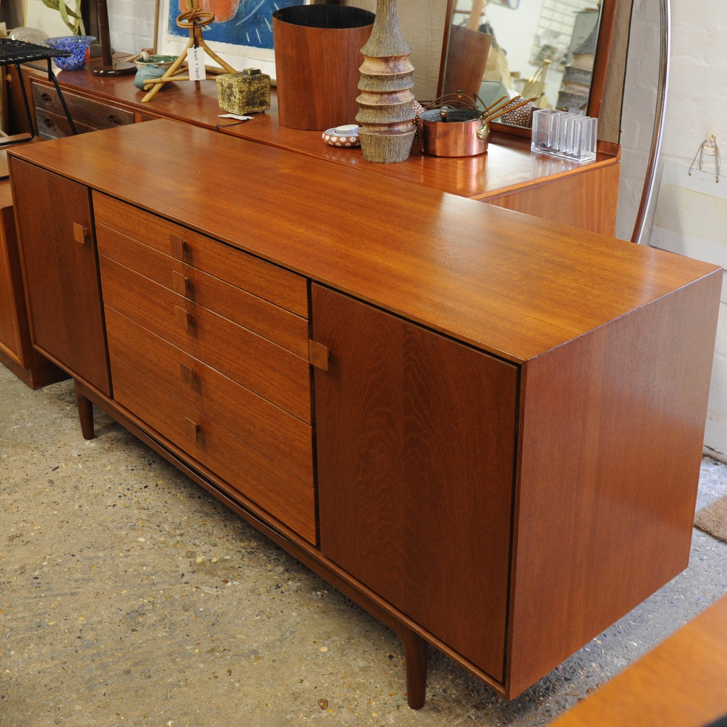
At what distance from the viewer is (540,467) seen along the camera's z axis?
1.15 meters

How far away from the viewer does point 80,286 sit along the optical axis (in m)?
2.12

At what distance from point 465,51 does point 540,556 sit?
1547mm

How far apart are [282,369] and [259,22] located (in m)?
1.83

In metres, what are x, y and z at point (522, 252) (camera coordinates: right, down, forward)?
(0.28, -0.19, 1.45)

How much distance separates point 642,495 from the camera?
1369mm

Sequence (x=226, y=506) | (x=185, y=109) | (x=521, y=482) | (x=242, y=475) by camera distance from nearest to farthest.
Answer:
(x=521, y=482)
(x=242, y=475)
(x=226, y=506)
(x=185, y=109)

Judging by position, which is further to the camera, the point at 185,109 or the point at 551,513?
the point at 185,109

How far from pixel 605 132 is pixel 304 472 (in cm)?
122

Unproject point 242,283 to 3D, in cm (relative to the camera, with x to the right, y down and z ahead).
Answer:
(-23, -15, 156)

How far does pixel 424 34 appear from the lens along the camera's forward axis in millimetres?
2461

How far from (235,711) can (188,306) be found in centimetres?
81

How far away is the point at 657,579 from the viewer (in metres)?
1.50

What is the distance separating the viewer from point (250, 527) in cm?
207

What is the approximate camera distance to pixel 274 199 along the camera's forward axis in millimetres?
1768

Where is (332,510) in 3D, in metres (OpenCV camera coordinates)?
(-0.06, 0.27, 1.54)

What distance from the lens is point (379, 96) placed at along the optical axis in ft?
6.53

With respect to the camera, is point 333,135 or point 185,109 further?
point 185,109

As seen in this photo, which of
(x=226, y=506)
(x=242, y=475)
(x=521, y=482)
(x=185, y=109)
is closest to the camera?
(x=521, y=482)

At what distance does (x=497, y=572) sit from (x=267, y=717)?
1.95 feet

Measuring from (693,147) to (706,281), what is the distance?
2.90 feet

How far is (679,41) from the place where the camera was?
1998 mm
